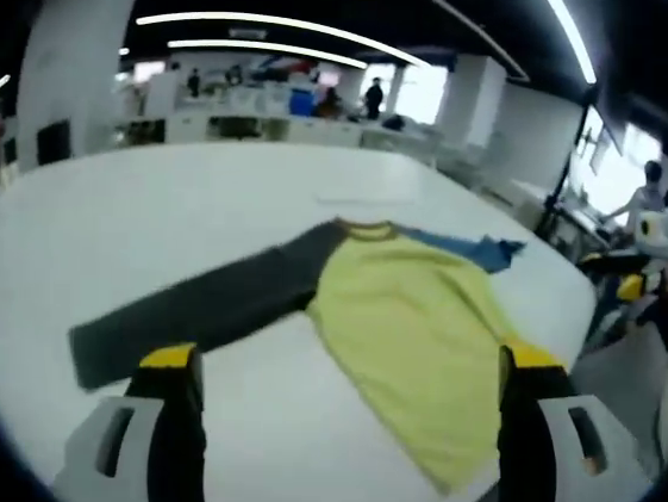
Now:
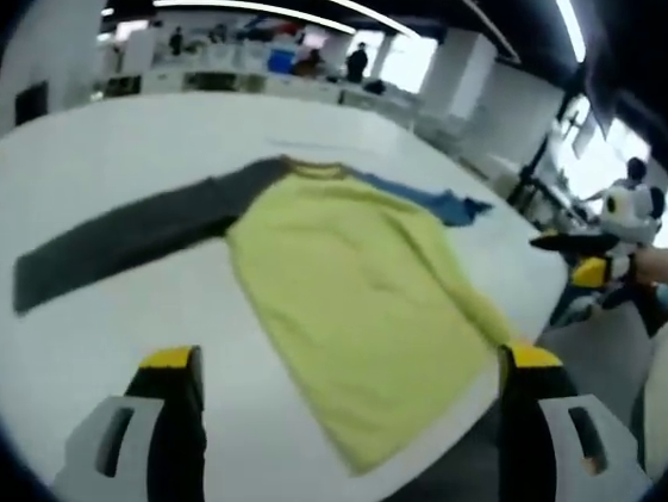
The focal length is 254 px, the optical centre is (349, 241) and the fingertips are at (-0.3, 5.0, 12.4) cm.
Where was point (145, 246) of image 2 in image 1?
[229, 322]
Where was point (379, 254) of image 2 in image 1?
[438, 311]
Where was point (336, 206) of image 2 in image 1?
[396, 269]
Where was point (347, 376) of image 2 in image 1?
[430, 422]
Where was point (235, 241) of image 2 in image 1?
[319, 315]
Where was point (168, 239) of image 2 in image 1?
[250, 315]
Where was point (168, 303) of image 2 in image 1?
[267, 379]
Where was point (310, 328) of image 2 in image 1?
[397, 388]
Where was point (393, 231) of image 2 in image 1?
[446, 287]
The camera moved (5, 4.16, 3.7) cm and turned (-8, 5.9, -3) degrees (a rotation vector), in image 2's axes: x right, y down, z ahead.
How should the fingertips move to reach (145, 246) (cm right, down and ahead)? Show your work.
Same point in image 1: (229, 322)
Lens distortion: too large to triangulate
Depth ≈ 19.1 cm
Right of the camera ≈ -20.1 cm
Down from the camera ≈ 0.5 cm
From the fingertips = (right, down, depth) - fingertips = (-20.1, 0.5, 19.1) - (-0.3, 5.0, 12.4) = (-19.8, -4.5, 6.7) cm
Would the fingertips close on that exact spot? no
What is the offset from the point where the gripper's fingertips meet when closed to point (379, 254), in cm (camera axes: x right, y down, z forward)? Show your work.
Same point in image 1: (438, 311)
Lens distortion: too large to triangulate
Depth ≈ 30.8 cm
Right of the camera = (x - centre x) × depth / focal length = (379 - 349) × 30.8 / 254 = 3.6 cm
Down from the camera = (y - centre y) × depth / focal length = (254 - 241) × 30.8 / 254 = 1.6 cm
From the fingertips = (right, down, depth) - fingertips = (3.6, 1.6, 30.8) - (-0.3, 5.0, 12.4) = (3.9, -3.4, 18.4) cm
Would the fingertips close on that exact spot? no
